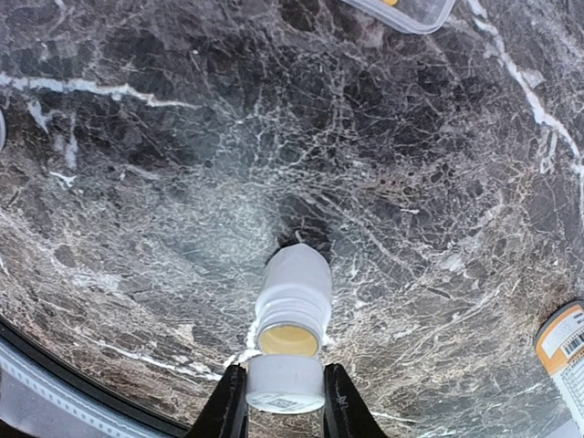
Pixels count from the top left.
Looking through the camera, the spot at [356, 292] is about 15 cm away.
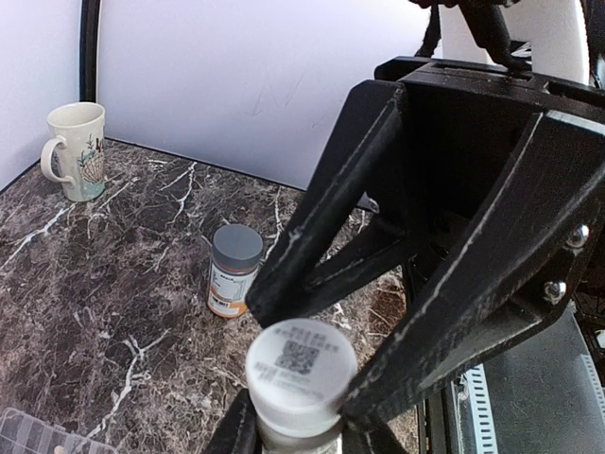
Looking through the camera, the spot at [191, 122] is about 64 cm away.
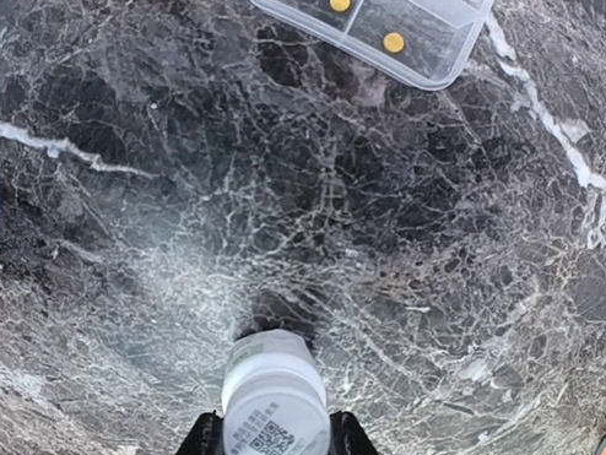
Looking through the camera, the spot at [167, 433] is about 15 cm away.
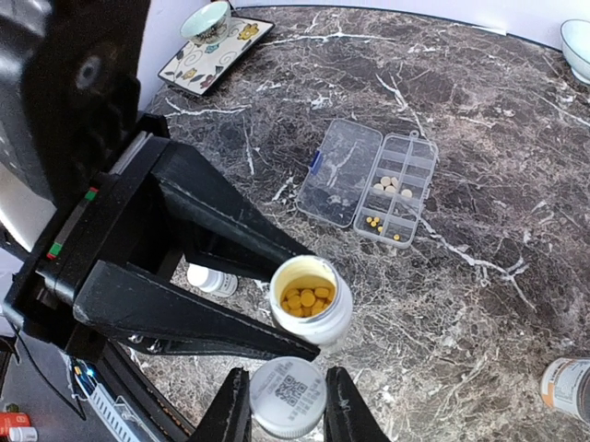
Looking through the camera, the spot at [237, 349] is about 10 cm away.
